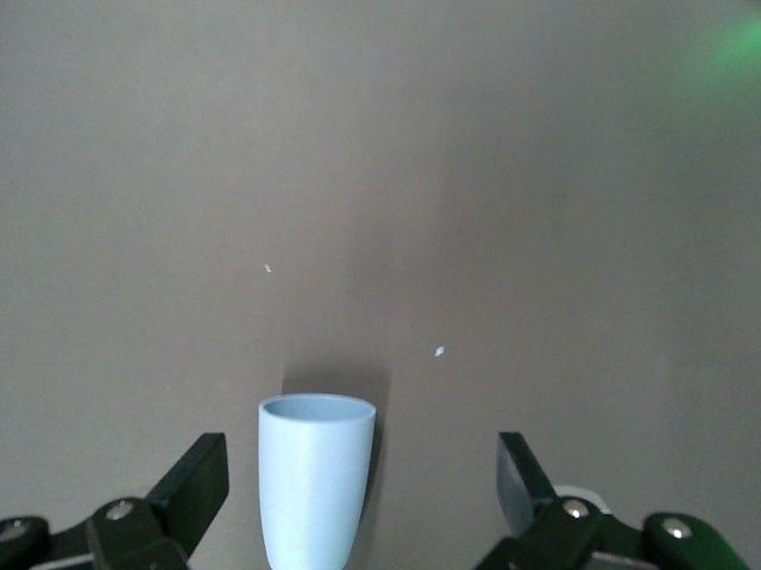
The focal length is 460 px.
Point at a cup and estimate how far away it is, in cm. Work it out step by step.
Pixel: (312, 476)
Edges: (258, 481), (368, 481)
Apparent size = 368 - 258 = 110 px
True size ≈ 6.9 cm
Distance = focal length × true size / apparent size = 460 × 6.9 / 110 = 28.9 cm
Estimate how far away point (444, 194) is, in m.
0.38
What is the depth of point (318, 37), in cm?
38.6
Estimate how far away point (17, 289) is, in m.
0.33
